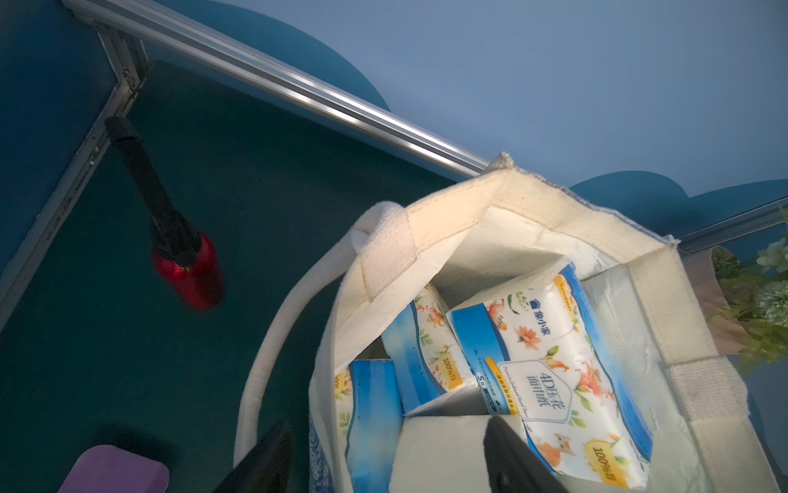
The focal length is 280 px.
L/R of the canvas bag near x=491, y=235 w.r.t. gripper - right
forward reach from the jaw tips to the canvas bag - 5.3 in
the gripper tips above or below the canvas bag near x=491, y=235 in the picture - below
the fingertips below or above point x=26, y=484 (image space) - above
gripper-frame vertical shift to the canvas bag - up by 0.4 in
